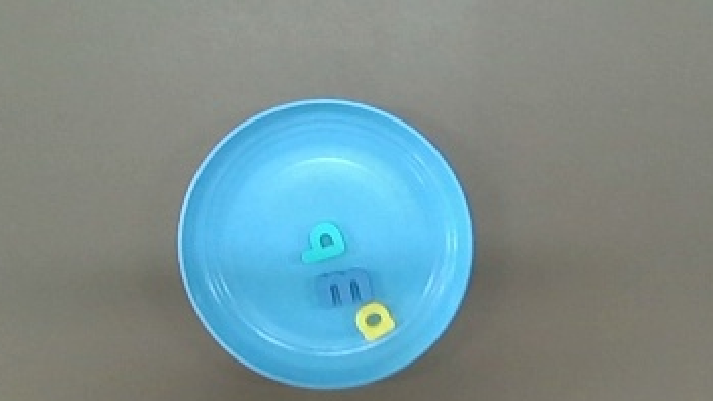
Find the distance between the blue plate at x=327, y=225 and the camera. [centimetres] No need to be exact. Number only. 54
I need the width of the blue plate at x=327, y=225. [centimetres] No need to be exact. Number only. 20
